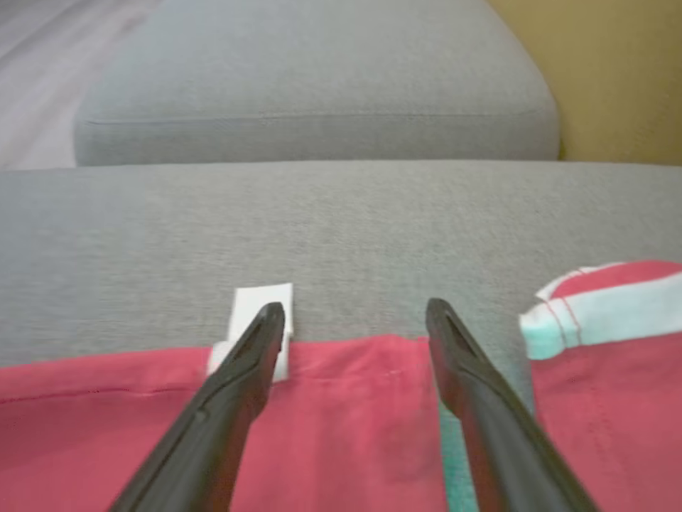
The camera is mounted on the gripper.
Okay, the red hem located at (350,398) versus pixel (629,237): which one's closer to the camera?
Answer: The red hem located at (350,398).
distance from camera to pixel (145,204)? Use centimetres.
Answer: About 21.4 centimetres.
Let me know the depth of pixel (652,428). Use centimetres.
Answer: About 9.7 centimetres.
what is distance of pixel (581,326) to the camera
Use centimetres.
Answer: About 11.0 centimetres.
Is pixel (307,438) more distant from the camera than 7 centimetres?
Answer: Yes.
